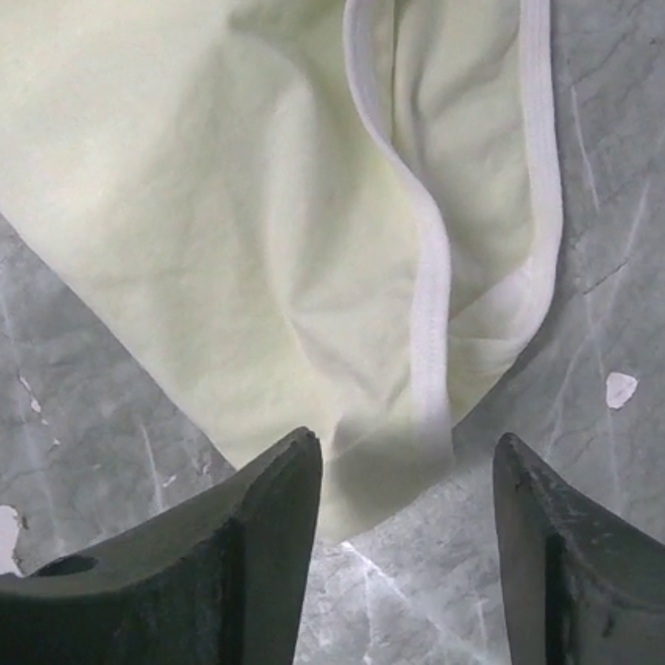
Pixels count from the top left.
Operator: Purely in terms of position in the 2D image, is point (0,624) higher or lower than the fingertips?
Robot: lower
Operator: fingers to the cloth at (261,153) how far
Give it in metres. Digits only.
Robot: 0.07
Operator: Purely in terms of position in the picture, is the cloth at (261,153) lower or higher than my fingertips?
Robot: higher
